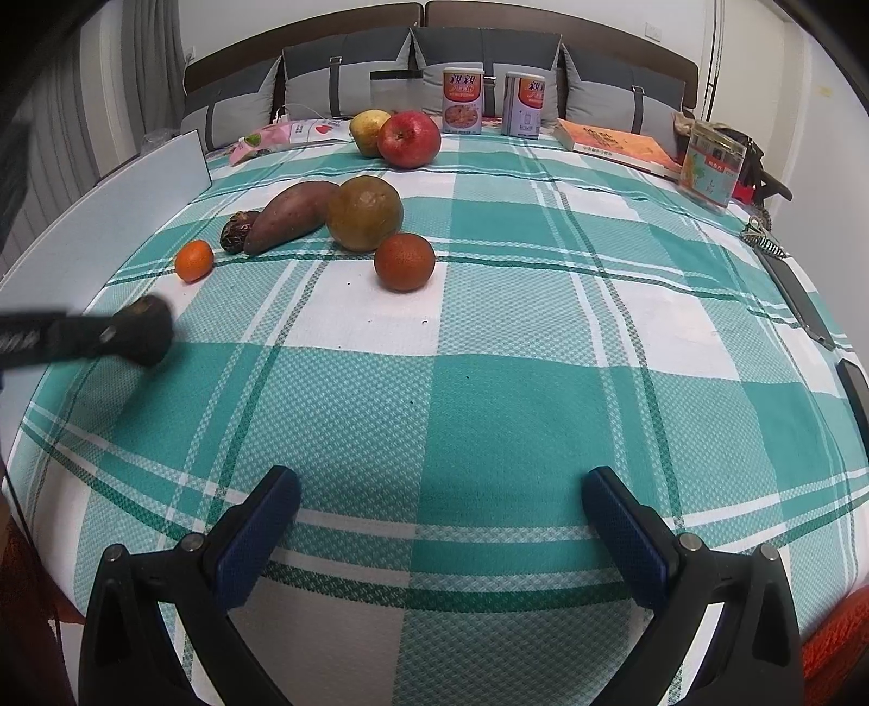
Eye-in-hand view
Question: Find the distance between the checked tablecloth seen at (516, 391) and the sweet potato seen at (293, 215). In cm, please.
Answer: Roughly 18.7 cm.

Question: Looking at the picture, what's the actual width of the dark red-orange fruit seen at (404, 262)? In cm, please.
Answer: Roughly 3.2 cm.

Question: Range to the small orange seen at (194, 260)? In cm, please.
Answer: Roughly 17.9 cm.

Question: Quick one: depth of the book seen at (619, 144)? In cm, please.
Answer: Roughly 40.4 cm.

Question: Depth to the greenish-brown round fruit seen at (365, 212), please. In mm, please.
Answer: Roughly 174 mm.

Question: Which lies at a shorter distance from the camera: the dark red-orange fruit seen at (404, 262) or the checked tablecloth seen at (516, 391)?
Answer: The checked tablecloth.

